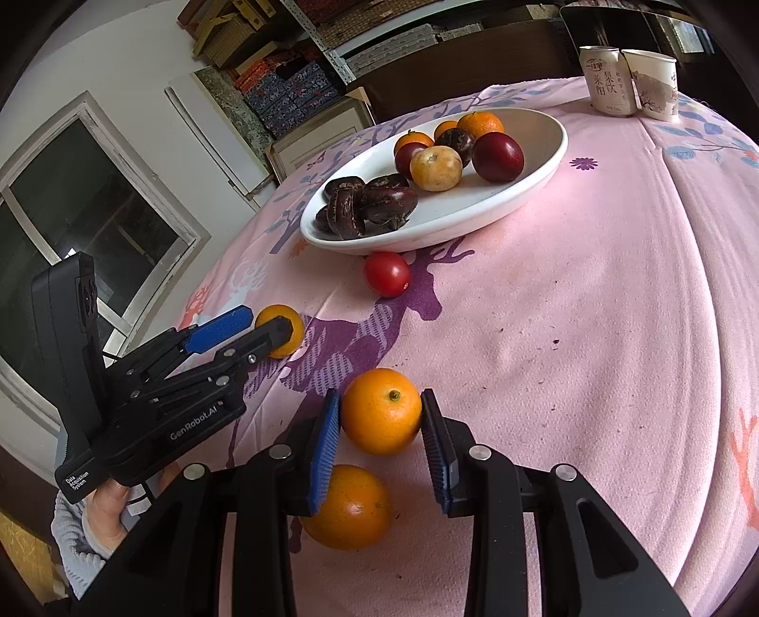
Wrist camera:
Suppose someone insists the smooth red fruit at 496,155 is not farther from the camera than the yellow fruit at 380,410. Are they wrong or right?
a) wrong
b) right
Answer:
a) wrong
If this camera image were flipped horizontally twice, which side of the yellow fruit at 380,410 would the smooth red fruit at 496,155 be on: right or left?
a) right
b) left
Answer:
a) right
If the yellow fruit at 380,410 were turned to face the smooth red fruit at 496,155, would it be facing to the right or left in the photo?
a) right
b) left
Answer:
a) right
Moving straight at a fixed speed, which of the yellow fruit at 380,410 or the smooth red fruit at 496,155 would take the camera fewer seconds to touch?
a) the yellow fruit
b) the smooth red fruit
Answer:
a) the yellow fruit
